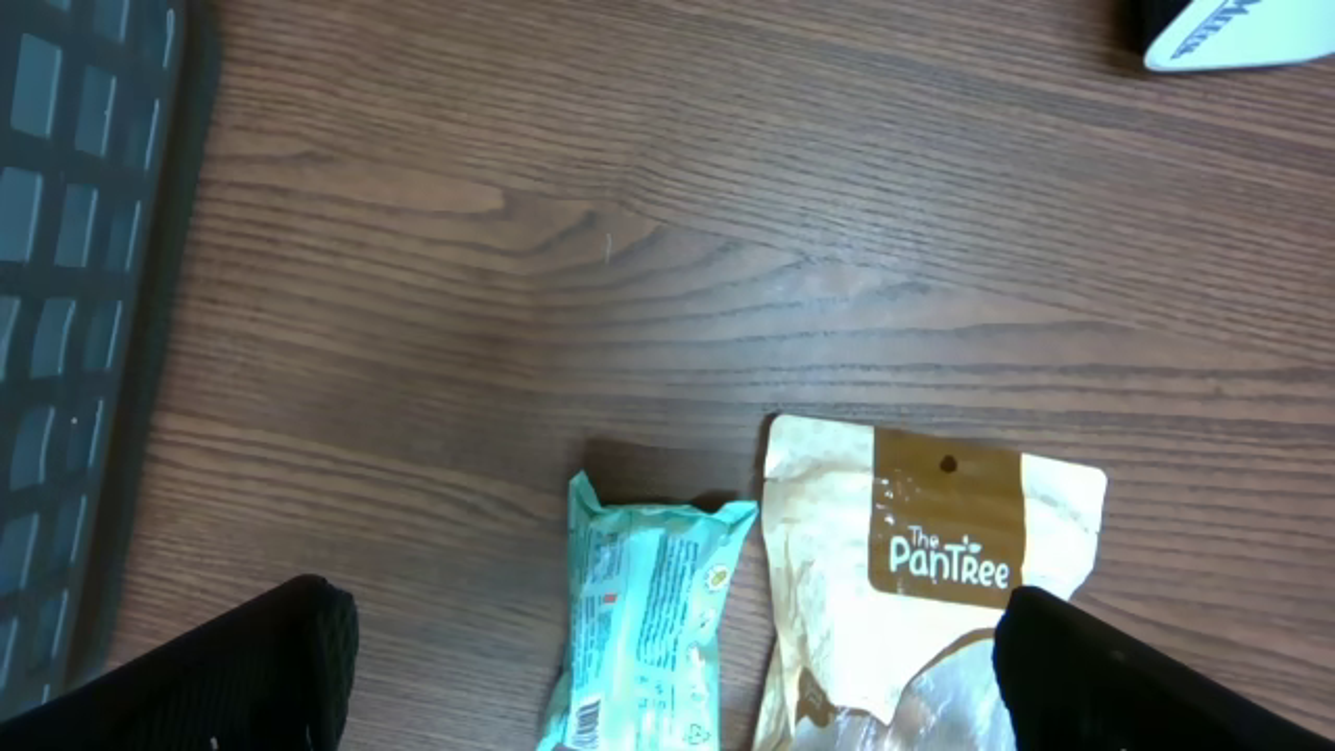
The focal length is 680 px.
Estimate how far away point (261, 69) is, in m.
0.282
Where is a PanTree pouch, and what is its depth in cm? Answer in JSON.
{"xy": [941, 564], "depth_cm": 27.2}
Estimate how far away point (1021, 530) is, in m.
0.282
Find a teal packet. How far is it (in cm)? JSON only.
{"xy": [649, 606], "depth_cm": 27.2}
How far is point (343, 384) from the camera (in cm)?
29.0
